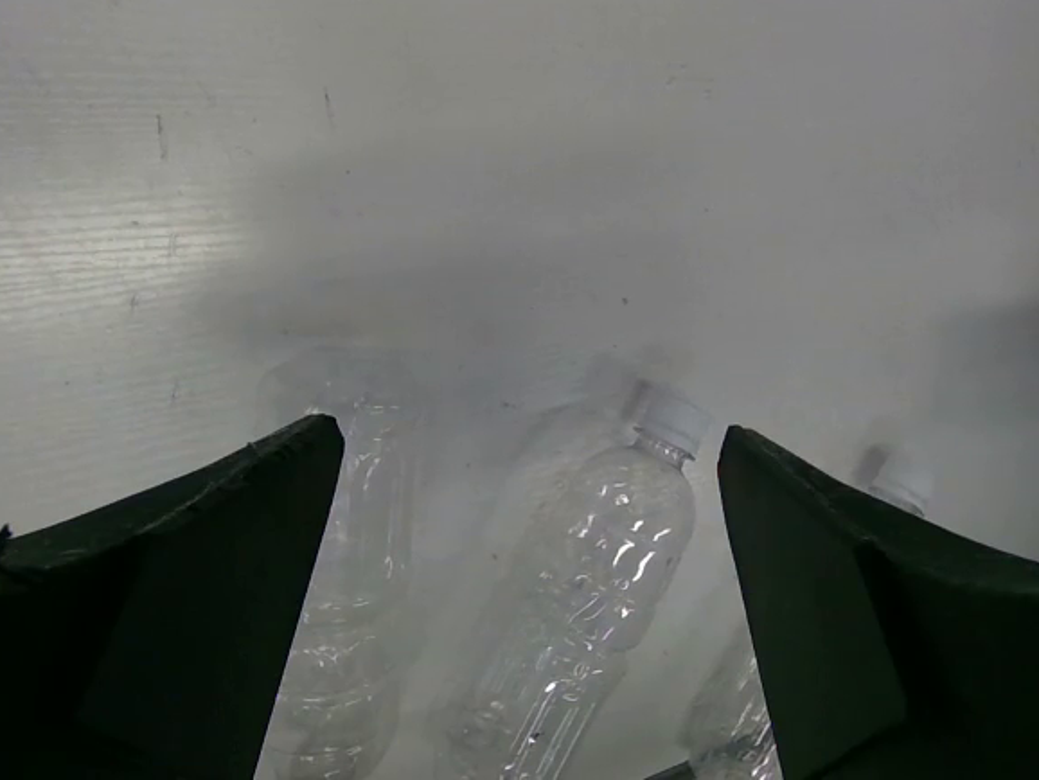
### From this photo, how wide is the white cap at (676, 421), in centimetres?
2.4 centimetres

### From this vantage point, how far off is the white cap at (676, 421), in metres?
0.369 metres

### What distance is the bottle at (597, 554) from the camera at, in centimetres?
36.5 centimetres

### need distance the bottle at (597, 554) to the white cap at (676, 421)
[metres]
0.080 metres

